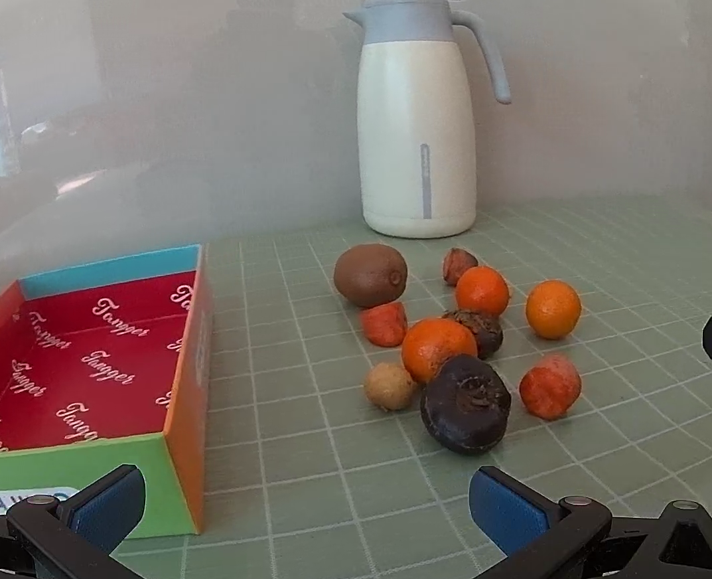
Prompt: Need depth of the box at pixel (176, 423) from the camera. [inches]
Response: About 7.0 in.

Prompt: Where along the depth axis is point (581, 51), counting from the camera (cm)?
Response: The depth is 59.4 cm.

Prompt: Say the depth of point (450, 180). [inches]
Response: Around 19.4 in.

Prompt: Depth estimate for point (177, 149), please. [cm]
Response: It's roughly 53.9 cm from the lens.

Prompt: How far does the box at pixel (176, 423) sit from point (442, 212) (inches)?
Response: About 15.1 in, straight-line.

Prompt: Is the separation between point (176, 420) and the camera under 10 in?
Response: Yep

